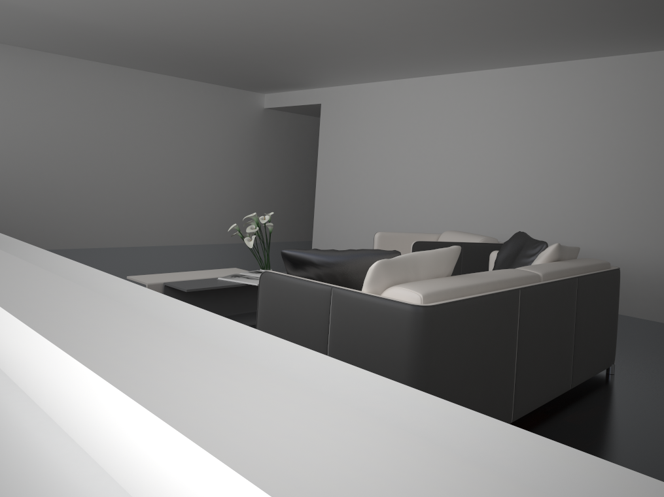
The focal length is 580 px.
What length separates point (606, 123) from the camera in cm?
557

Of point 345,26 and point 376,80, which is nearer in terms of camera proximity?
point 345,26

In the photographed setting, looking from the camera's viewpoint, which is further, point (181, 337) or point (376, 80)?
point (376, 80)

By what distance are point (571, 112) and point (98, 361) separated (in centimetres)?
614

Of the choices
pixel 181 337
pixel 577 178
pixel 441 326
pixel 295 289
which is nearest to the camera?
pixel 181 337

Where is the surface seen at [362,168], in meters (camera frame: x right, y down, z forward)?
(0.43, -1.11, 7.90)

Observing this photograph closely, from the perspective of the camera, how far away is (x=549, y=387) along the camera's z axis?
298 centimetres

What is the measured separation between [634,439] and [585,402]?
1.42 feet

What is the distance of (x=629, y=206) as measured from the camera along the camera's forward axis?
18.0ft

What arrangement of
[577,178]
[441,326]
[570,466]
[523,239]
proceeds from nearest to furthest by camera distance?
1. [570,466]
2. [441,326]
3. [523,239]
4. [577,178]

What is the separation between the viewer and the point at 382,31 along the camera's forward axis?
509 cm

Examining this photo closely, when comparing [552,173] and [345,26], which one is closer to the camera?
[345,26]

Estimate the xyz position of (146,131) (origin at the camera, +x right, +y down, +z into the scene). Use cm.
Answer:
(-265, -166, 807)

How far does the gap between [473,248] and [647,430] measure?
2.16 metres

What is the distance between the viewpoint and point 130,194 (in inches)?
317

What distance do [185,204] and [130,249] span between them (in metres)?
1.17

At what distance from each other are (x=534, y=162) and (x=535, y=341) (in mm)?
3787

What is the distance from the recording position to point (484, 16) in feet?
14.6

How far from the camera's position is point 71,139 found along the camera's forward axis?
24.2ft

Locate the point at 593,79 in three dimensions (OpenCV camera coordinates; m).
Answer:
(2.62, -1.69, 5.62)

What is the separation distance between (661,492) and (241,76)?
7987 mm

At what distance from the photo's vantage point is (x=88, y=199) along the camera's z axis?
7.67 metres

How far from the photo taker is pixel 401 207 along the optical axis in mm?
7447
